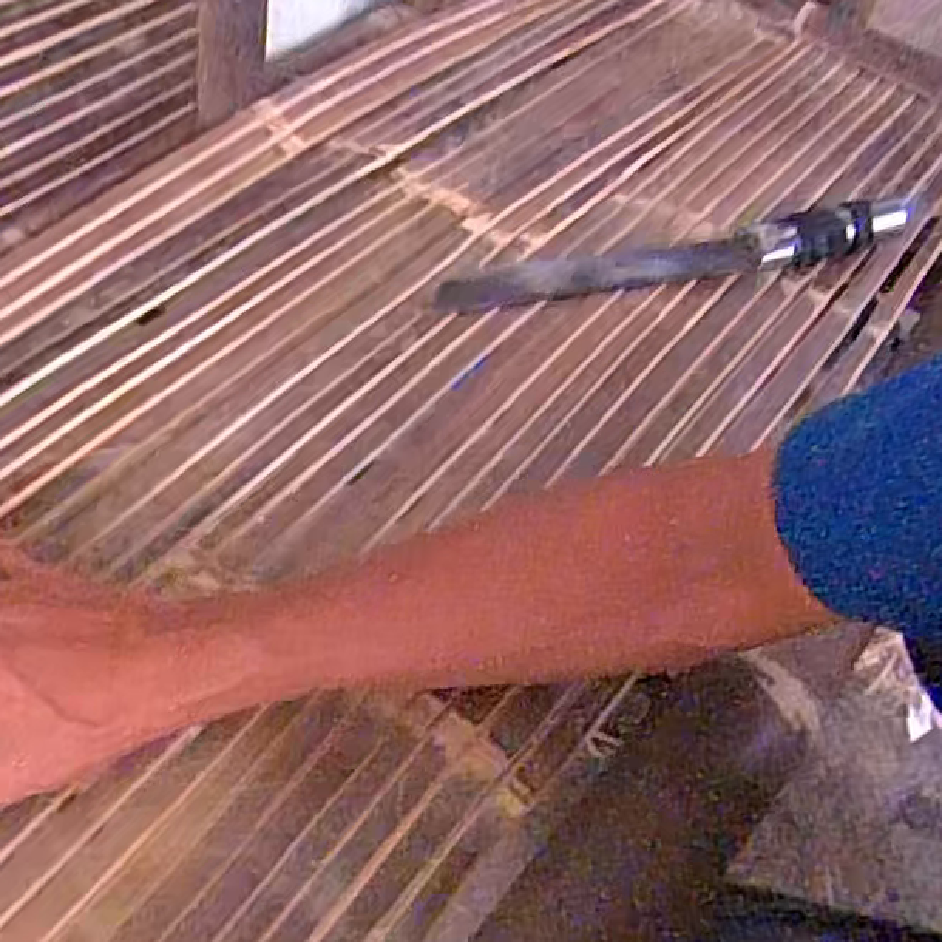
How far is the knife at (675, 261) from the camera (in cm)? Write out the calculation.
Edge pixels: (436, 308), (912, 218)
Actual size across the view ≈ 32.1 cm
Size in the image = √((912 - 436)² + (308 - 218)²) = 484 px
Focal length ≈ 990 px
Distance from the camera = focal length · actual size / size in the image = 990 · 32.1 / 484 = 65.7 cm
